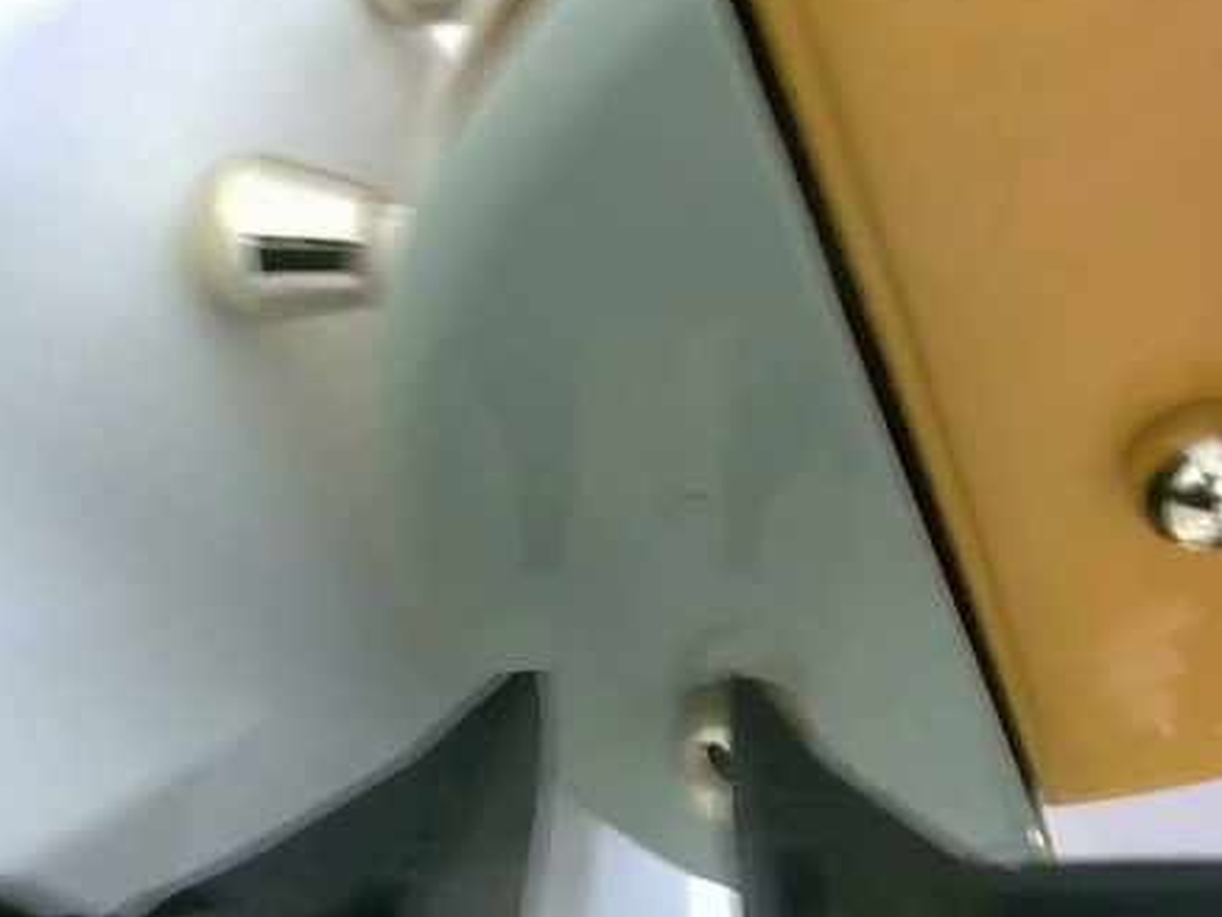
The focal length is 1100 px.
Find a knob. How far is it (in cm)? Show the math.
Location: (286, 239)
Edge pixels: (261, 320), (312, 168)
Span in the image = sqrt((312 - 261)**2 + (320 - 168)**2) = 160 px
Real span ~ 2.6 cm
Depth = focal length * real span / span in the image = 1100 * 2.6 / 160 = 17.9 cm
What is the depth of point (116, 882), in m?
0.125
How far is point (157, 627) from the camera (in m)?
0.142
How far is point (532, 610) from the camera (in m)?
0.155
